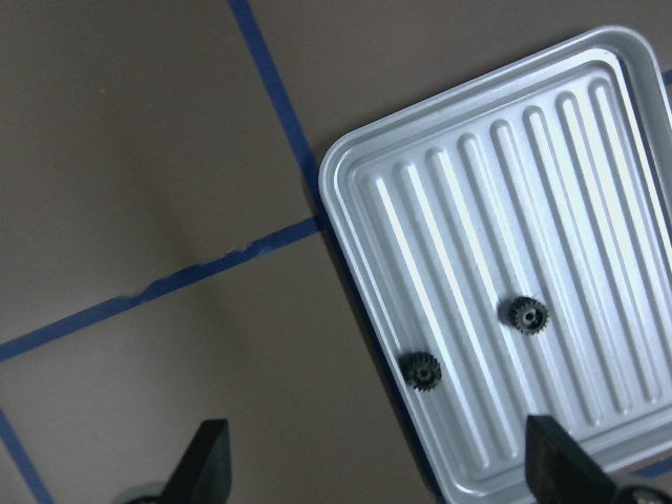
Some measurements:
What planar nudge makes the fingers point straight at the silver tray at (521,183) in m?
right 0.097 / up 0.084
How far must the jaws travel forward to reach the level of the small black gear at (421,370) in m? Number only.
0.139
How far is the small black gear at (421,370) displaced sideways from the gripper fingers in m?
right 0.039
how far forward along the gripper's axis is the silver tray relative to the finger tips
I need it in m. Number only.
0.141
